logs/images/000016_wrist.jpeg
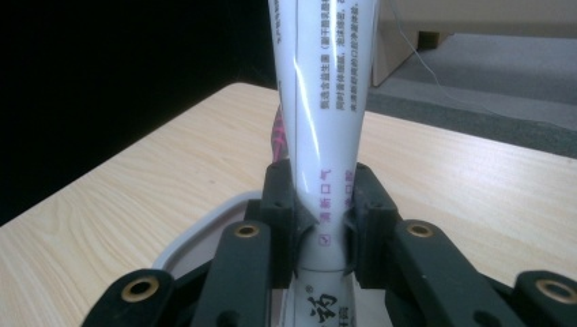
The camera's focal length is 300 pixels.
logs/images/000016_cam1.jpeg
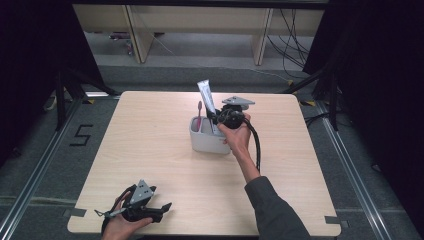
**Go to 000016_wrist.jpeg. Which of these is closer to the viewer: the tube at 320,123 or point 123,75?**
the tube at 320,123

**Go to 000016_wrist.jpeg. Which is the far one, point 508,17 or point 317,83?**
point 508,17

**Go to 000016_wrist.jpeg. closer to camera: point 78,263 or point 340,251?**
point 340,251

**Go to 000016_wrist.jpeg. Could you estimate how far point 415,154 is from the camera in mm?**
~326 millimetres

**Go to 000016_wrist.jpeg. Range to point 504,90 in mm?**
~1488 millimetres

